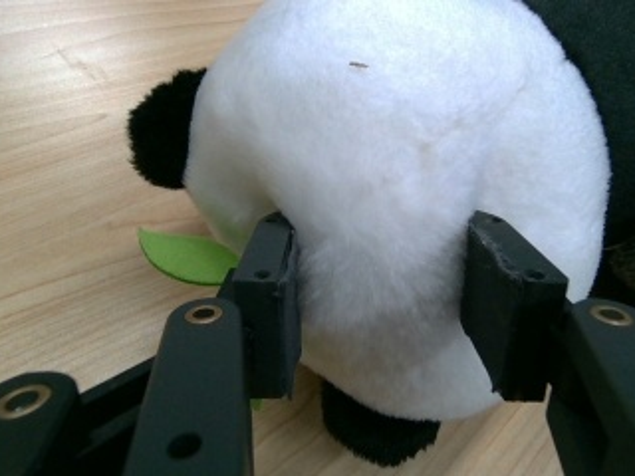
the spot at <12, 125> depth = 18.6cm
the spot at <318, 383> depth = 15.5cm
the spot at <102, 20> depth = 23.8cm
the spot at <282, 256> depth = 8.4cm
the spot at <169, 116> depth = 13.4cm
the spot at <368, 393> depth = 11.6cm
